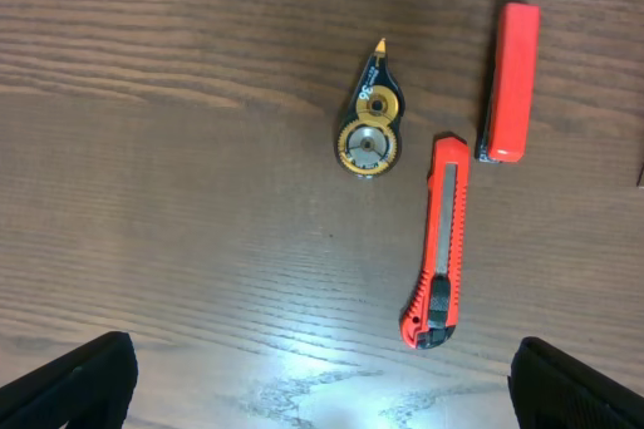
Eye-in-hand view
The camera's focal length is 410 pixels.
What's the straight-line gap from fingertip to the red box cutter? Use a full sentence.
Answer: The gap from the gripper tips to the red box cutter is around 8.1 inches.
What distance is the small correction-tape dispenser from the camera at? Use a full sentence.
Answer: From the look of it, the small correction-tape dispenser is 11.1 inches from the camera.
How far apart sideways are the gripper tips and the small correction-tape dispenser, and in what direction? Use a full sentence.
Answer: The lateral move that lines the hand up with the small correction-tape dispenser is 1.4 inches to the right.
